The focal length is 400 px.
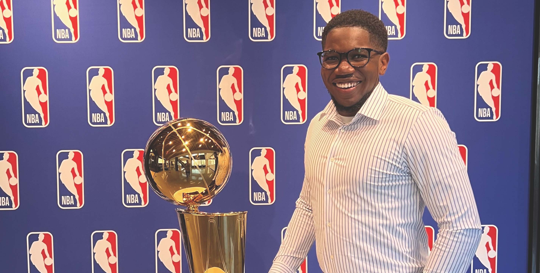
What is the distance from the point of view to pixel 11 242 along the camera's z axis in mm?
1979

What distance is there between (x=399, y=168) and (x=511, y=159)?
1.26 m

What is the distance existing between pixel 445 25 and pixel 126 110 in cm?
158

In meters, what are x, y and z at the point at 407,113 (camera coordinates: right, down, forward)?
(0.35, -0.06, 1.02)

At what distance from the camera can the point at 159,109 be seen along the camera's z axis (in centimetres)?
193

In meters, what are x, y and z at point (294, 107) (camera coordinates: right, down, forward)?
(0.12, -0.14, 1.94)

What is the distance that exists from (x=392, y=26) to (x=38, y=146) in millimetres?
1795

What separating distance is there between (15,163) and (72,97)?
1.40 feet

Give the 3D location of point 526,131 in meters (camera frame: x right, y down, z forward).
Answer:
(1.25, -0.02, 1.93)

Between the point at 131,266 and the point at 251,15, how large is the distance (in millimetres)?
1383

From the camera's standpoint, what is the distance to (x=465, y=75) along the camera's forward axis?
1910mm

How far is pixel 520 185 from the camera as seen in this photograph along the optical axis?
1956 mm

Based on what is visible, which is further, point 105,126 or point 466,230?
point 105,126

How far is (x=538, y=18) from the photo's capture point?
1.88 metres

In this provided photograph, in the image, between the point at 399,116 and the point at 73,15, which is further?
the point at 73,15

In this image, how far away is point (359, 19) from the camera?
3.44 feet

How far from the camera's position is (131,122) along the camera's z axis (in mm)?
1933

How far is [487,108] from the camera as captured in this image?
1.92 meters

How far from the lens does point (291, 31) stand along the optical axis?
190cm

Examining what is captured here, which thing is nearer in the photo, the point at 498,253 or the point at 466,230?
the point at 466,230

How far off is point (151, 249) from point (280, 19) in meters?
1.30
